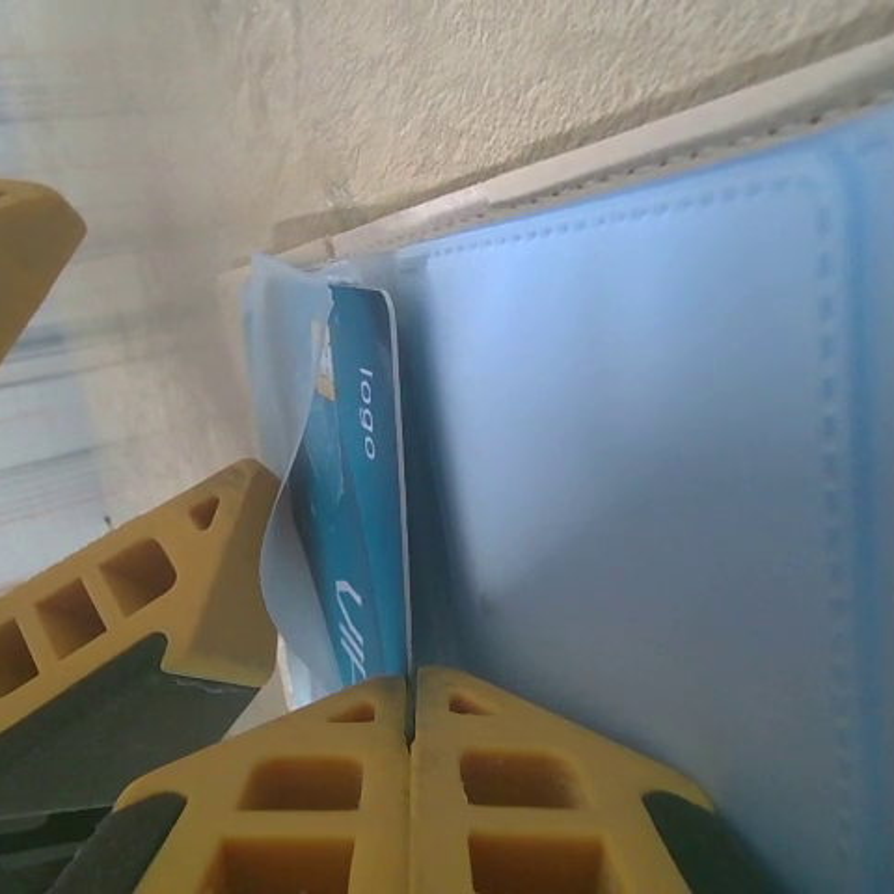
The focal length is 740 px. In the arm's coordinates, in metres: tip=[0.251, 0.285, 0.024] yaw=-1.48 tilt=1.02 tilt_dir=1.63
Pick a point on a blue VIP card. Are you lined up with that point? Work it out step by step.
Blue VIP card: at (347, 474)
Spot straight below the gripper: (475, 680)
Error right in the picture: about -0.021 m
Error up in the picture: about 0.024 m
Picture right, in the arm's axes = (cos(yaw), sin(yaw)) = (cos(-1.48), sin(-1.48)) = (0.091, -0.996)
Picture up, in the arm's axes = (-sin(yaw), cos(yaw)) = (0.996, 0.091)
Move = error right * picture right + error up * picture up = -0.021 * (0.091, -0.996) + 0.024 * (0.996, 0.091) = (0.022, 0.023) m
New position = tip + move = (0.251, 0.285) + (0.022, 0.023) = (0.273, 0.308) m
Length of the move = sqrt(0.022^2 + 0.023^2) = 0.032 m
Lined up (within 0.02 m)? 0.032 >= 0.02, so no
